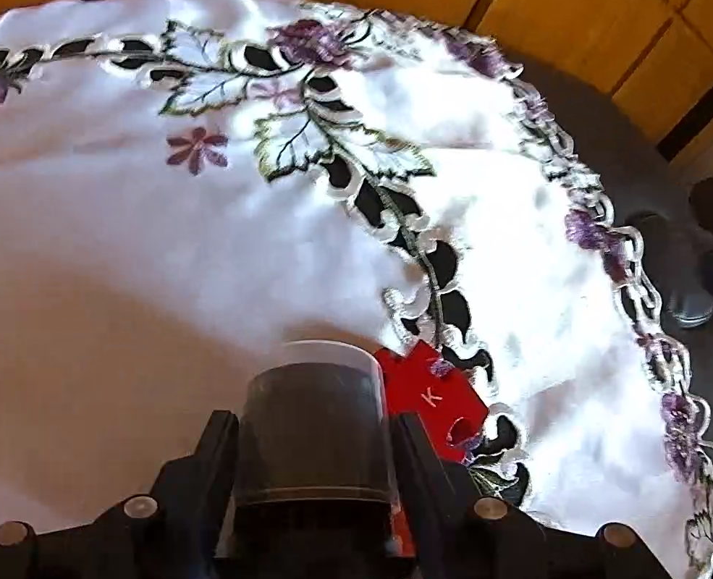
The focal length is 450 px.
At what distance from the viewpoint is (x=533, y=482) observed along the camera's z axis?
157 mm

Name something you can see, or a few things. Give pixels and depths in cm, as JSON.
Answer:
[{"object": "red block", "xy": [428, 397], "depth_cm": 14.2}, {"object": "white embroidered cloth", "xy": [63, 307], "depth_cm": 12.5}, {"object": "black cylindrical canister", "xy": [313, 437], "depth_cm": 9.8}]

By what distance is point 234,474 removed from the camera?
0.10 m

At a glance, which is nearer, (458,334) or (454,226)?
(458,334)

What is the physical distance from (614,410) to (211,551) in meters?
0.20

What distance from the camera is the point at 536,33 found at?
45.3cm

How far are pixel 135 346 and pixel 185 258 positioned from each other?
0.04m

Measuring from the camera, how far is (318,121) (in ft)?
0.70

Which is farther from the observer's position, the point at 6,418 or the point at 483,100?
the point at 483,100

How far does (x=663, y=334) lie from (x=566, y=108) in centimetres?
22.9

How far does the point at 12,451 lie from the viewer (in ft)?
0.32

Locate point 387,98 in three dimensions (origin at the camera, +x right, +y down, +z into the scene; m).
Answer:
(0.020, -0.112, 0.245)

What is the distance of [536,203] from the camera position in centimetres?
25.1

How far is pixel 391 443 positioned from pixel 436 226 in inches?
4.81

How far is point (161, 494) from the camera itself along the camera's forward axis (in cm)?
7.7

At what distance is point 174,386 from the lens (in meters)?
0.13

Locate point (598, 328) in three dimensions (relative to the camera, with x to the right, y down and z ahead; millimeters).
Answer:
(134, 20, 219)

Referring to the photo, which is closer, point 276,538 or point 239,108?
point 276,538
